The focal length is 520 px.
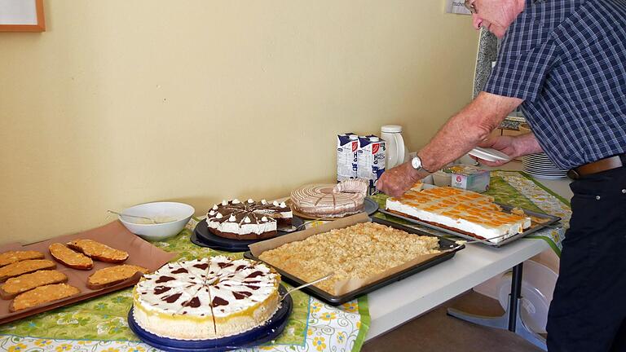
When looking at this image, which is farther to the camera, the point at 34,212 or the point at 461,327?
the point at 461,327

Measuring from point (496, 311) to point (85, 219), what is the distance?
2.18 meters

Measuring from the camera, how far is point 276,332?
962 mm

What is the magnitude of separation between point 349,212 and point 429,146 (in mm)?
342

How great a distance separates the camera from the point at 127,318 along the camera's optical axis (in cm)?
101

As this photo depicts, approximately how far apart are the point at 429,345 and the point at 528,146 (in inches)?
46.1

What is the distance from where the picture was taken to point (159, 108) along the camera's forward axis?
1.53 meters

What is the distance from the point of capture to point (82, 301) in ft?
3.55

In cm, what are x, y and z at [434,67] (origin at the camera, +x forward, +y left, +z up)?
(239, -56, 50)

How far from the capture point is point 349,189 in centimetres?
177

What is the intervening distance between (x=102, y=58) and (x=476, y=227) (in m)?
1.14

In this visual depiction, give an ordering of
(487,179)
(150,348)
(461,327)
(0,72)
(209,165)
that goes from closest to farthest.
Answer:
(150,348) → (0,72) → (209,165) → (487,179) → (461,327)

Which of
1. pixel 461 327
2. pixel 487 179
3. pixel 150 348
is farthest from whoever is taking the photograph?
pixel 461 327

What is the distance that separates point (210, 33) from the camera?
1.59m

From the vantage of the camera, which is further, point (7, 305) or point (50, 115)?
point (50, 115)

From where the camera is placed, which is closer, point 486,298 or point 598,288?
point 598,288

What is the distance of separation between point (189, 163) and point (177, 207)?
0.53 feet

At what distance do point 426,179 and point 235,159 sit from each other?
2.72 feet

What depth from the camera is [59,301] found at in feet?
3.42

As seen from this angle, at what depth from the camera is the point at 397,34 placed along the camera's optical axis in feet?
7.11

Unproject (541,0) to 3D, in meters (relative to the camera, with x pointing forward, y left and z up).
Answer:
(1.31, -0.58, 0.44)

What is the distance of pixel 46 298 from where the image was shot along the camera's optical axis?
1.04m

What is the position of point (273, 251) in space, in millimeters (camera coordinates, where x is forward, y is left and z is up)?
(1322, 101, -192)
